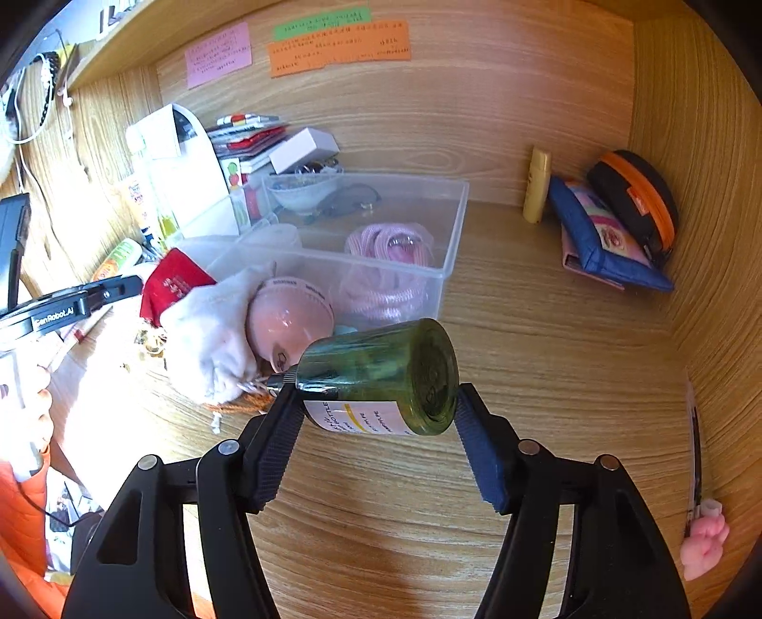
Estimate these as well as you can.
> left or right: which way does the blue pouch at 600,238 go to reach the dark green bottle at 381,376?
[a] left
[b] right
a
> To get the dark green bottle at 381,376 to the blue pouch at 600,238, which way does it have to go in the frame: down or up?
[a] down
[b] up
b
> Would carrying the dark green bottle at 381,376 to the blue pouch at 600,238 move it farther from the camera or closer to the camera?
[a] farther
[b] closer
a
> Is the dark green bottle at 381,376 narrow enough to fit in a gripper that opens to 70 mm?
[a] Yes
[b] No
a
